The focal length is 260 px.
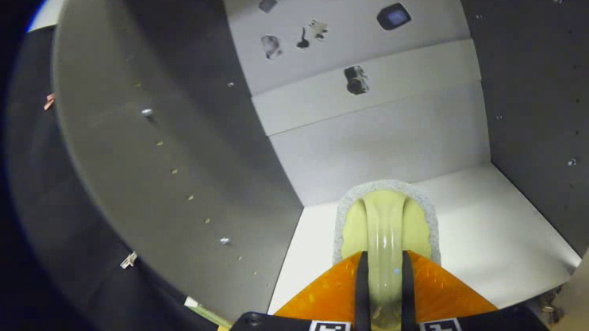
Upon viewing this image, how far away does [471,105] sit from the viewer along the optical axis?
303 mm

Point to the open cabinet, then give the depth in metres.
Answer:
(379, 111), 0.347 metres

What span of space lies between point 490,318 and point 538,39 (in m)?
0.244

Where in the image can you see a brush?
(386, 226)

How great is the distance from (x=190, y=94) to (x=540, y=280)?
420 mm

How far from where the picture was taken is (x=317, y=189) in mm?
432

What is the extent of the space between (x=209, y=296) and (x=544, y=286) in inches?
12.33

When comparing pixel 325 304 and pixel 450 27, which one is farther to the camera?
pixel 450 27

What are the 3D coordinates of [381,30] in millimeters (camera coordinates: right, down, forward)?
(104, -210, 294)

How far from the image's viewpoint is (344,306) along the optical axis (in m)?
0.093

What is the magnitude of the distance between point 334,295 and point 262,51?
14.24 inches

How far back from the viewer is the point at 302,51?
33.7cm

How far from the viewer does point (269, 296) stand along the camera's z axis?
285 millimetres

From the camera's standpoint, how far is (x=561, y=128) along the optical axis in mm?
134

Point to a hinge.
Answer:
(548,308)

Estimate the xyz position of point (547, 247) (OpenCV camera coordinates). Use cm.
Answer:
(24.5, 11.1, 16.1)

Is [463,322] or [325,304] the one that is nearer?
[463,322]

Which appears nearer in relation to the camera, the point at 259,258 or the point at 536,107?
the point at 536,107

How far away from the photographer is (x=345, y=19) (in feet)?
0.985

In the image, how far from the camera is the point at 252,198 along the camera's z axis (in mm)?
332
